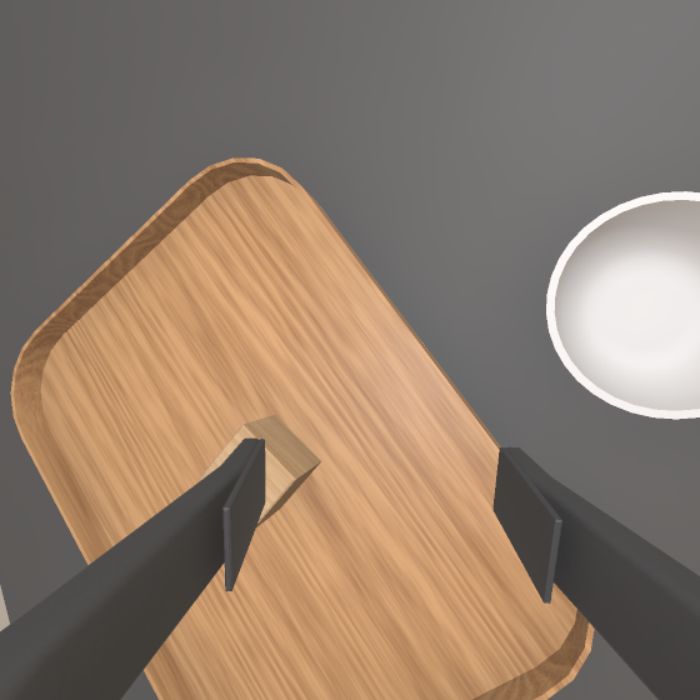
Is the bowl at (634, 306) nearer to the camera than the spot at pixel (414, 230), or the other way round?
The closer one is the bowl at (634, 306).
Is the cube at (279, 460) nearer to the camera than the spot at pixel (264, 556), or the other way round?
The closer one is the cube at (279, 460).
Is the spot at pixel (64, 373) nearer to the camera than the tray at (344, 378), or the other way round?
The closer one is the tray at (344, 378).
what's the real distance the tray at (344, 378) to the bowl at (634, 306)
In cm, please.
Around 13.0 centimeters, point to point.
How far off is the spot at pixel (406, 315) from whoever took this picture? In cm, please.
20.8 centimeters from the camera.
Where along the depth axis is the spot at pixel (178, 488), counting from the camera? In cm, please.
Somewhere near 23.9 centimeters.
